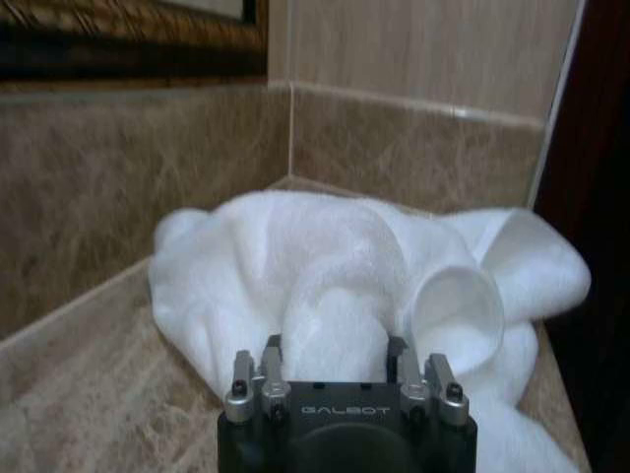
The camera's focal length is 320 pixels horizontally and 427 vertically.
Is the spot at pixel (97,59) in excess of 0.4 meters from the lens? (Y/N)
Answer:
N
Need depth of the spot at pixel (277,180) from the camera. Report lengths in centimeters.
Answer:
49.1
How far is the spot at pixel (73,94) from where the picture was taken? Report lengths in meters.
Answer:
0.223
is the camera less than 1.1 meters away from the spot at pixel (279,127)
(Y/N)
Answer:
Y
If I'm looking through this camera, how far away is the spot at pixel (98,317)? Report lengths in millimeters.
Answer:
236
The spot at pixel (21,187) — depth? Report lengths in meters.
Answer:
0.204
